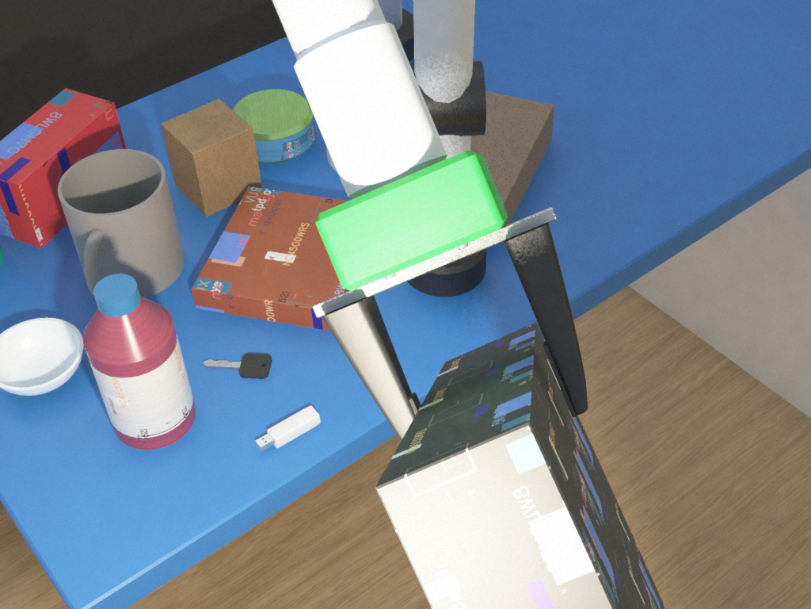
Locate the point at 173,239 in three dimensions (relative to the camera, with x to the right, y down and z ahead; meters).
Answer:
(-0.202, -0.057, 0.948)

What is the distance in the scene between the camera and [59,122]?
39.88 inches

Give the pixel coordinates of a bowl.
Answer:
(39,355)

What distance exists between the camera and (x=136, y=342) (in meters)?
0.77

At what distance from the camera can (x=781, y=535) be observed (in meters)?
1.66

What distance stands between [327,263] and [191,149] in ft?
0.55

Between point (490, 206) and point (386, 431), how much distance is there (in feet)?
1.42

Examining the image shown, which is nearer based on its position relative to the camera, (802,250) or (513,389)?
(513,389)

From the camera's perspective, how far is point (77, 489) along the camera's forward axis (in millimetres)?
812

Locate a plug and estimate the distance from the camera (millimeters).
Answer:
(289, 429), 831 millimeters

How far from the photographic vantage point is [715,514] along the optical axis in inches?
66.73

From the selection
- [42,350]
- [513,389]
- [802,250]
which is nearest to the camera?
[513,389]

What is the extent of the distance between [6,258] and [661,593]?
1.07m

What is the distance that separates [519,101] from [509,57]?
0.499ft

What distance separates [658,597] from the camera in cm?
60.9

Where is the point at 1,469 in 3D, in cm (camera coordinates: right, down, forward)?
(-30.7, 12.5, 82.8)

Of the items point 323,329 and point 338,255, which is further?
point 323,329

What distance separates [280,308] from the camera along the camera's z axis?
914 mm

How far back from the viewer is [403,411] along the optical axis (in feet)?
1.61
